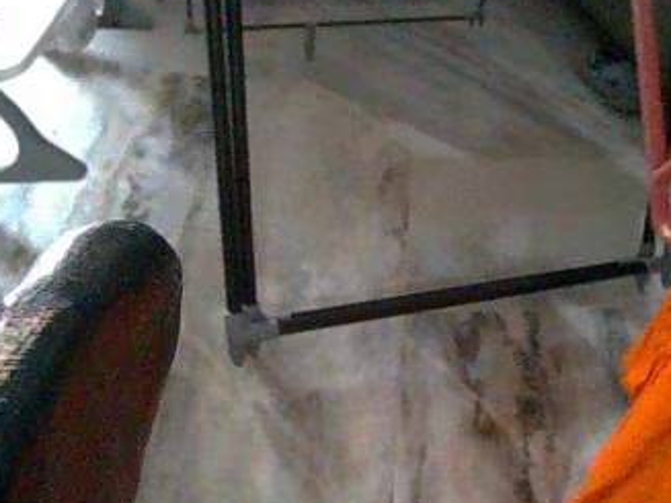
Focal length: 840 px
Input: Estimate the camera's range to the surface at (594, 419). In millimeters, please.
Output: 980 millimeters
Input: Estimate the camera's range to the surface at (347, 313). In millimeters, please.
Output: 977 millimeters
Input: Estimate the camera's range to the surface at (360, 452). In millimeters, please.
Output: 912 millimeters
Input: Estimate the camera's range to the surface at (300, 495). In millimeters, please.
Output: 871 millimeters
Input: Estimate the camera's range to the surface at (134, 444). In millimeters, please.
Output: 95 millimeters
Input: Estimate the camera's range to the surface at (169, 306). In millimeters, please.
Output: 101 millimeters
